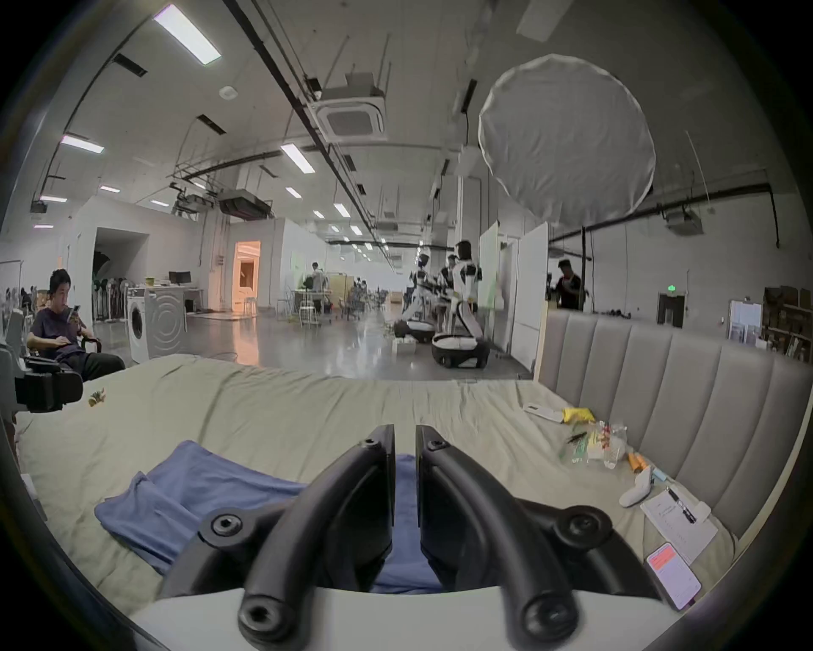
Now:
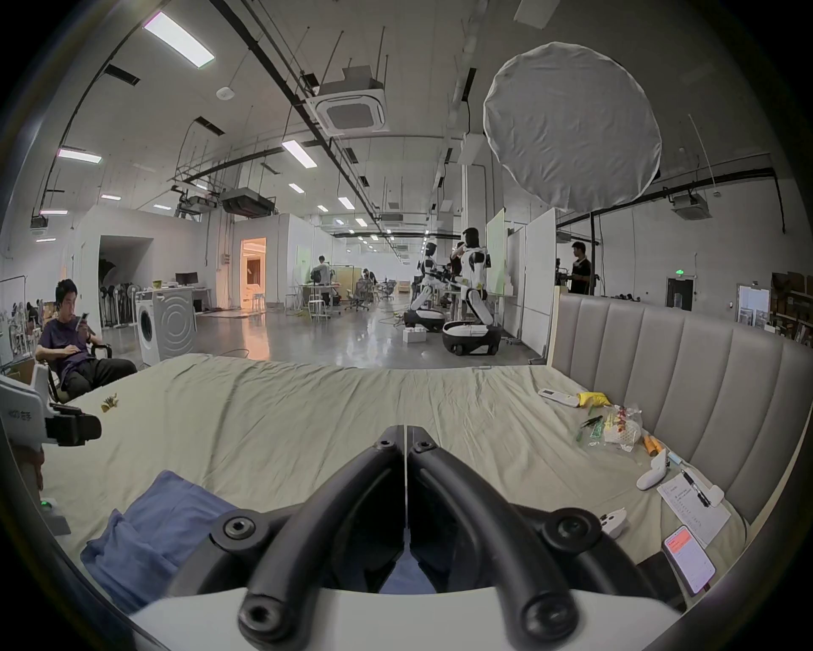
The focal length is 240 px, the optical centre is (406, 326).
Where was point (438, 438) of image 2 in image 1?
hidden
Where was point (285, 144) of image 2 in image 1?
[284, 147]
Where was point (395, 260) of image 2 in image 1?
[388, 270]
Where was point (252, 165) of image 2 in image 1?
[251, 166]
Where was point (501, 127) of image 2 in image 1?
[496, 140]
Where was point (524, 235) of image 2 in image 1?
[517, 249]
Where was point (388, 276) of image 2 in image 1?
[381, 285]
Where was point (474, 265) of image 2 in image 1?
[465, 277]
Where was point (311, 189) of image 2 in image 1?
[308, 195]
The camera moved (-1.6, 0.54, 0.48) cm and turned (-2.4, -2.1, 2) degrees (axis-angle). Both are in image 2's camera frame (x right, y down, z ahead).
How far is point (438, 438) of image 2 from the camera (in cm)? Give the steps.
Match in image 1: hidden, so can't triangulate
Depth ≈ 53.4 cm
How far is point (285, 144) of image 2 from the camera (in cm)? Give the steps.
Match in image 1: (284, 147)
Lens distortion: too large to triangulate
Depth ≈ 312.5 cm
